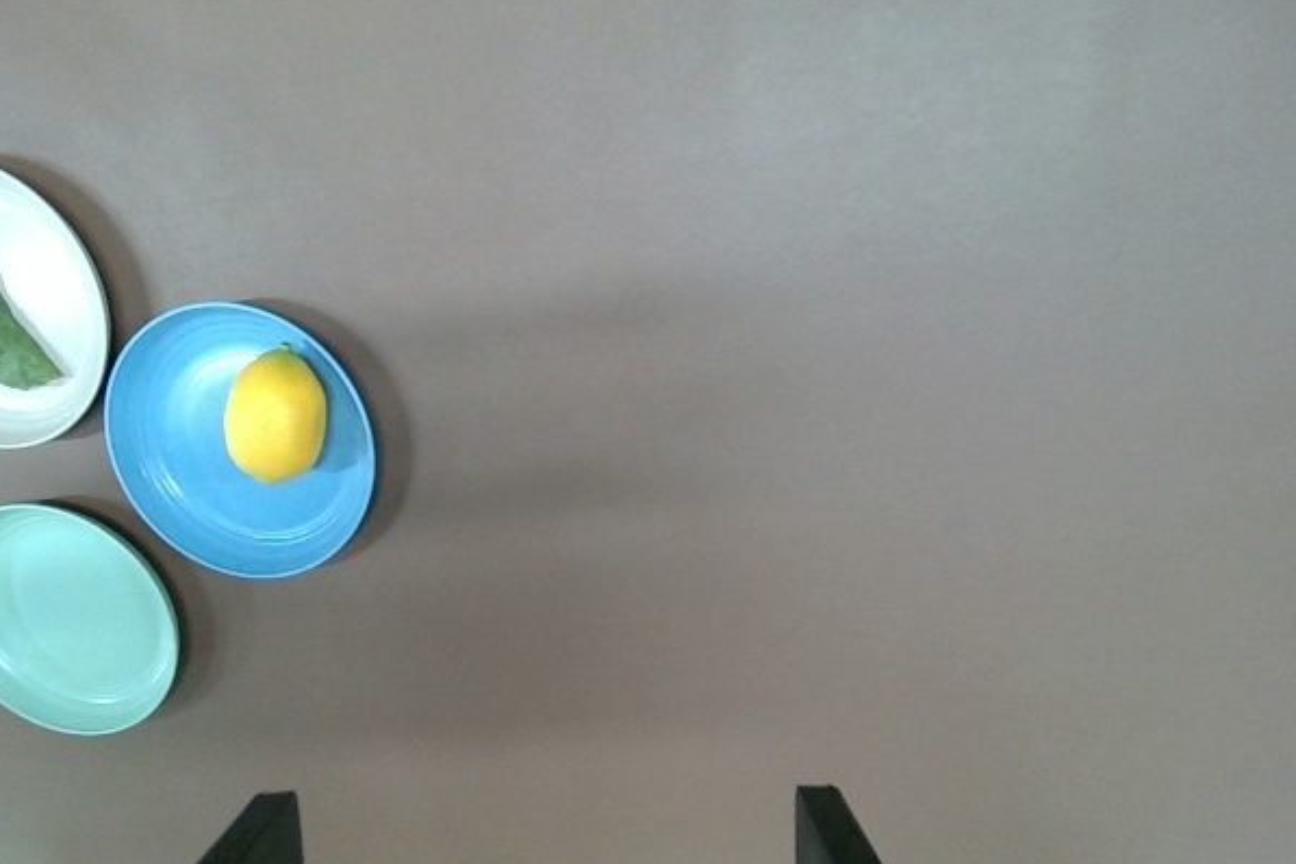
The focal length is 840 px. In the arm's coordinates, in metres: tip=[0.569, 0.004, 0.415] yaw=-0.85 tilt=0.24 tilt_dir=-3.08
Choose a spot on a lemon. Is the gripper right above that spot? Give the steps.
Lemon: at (276, 415)
Spot straight below the gripper: (678, 394)
Offset right in the image ≈ -0.253 m
Offset up in the image ≈ -0.006 m
Image right, in the arm's axes = (cos(yaw), sin(yaw)) = (cos(-0.85), sin(-0.85)) = (0.660, -0.751)
Image up, in the arm's axes = (-sin(yaw), cos(yaw)) = (0.751, 0.660)
Move = offset right · image right + offset up · image up = -0.253 · (0.660, -0.751) + (-0.006) · (0.751, 0.660) = (-0.171, 0.186) m
Goal = tip + move = (0.569, 0.004) + (-0.171, 0.186) = (0.398, 0.190) m
Distance to move = √((-0.171)² + 0.186²) = 0.253 m
Lined up (within 0.02 m)? 0.253 ≥ 0.02, so no
